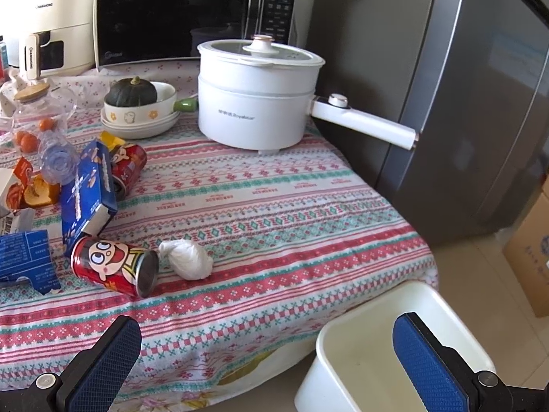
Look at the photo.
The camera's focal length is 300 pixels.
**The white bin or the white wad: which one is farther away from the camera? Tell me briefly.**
I'd go with the white bin.

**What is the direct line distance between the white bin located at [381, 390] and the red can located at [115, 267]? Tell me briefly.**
Roughly 20.4 in in a straight line.

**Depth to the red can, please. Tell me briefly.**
About 9.9 in.

